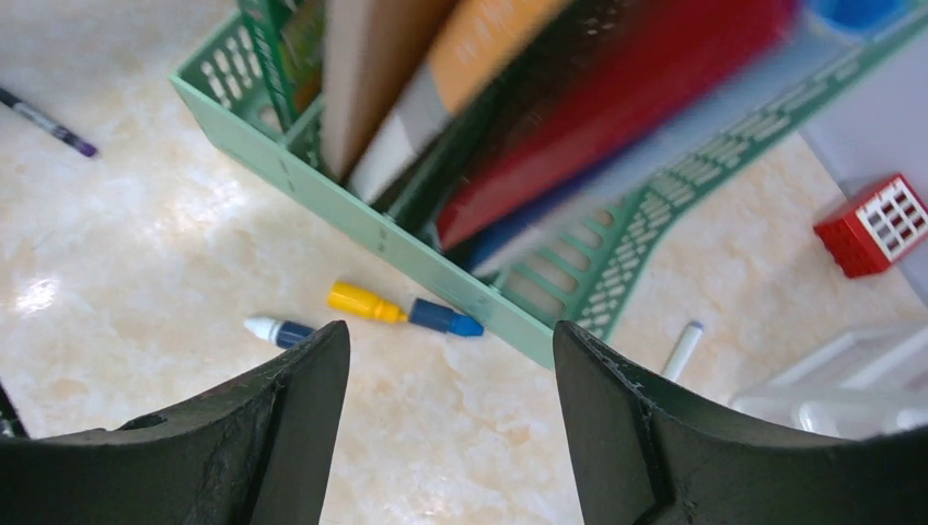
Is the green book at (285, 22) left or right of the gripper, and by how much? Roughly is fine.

Left by 91 mm.

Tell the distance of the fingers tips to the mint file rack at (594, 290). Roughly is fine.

259 mm.

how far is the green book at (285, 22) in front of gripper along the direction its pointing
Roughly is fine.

179 mm.

